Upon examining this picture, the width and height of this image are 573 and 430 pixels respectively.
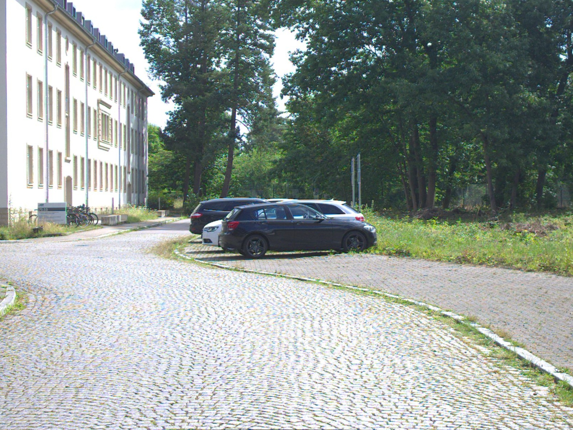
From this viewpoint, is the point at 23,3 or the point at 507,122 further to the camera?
the point at 507,122

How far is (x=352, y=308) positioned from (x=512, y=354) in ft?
17.1

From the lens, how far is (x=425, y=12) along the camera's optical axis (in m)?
79.3

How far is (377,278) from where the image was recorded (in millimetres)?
24635

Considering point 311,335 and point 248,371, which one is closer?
point 248,371

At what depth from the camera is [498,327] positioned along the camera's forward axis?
15194mm

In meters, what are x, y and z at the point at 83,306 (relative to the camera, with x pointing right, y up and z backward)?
(-2.93, -1.31, -17.71)

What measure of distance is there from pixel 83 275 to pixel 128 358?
44.5 feet

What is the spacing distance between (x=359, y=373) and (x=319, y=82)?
67874 millimetres

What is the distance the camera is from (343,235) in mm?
32730

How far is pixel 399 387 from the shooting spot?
33.5 feet

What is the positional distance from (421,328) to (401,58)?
62.2 metres

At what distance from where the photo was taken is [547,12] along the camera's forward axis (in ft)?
234

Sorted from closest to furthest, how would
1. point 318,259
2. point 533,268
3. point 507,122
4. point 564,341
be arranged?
point 564,341 → point 533,268 → point 318,259 → point 507,122

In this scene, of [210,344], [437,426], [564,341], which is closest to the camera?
[437,426]

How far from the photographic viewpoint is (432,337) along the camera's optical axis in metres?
13.9

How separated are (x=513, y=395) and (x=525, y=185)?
219ft

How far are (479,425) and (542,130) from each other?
204 ft

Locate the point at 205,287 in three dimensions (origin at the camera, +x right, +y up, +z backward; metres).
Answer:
(-1.41, -1.26, -21.41)

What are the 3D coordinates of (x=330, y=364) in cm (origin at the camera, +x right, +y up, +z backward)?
(40, -138, -1138)

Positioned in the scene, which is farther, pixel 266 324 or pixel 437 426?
pixel 266 324

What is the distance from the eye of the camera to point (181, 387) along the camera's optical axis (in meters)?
9.87

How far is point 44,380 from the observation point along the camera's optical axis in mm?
10555
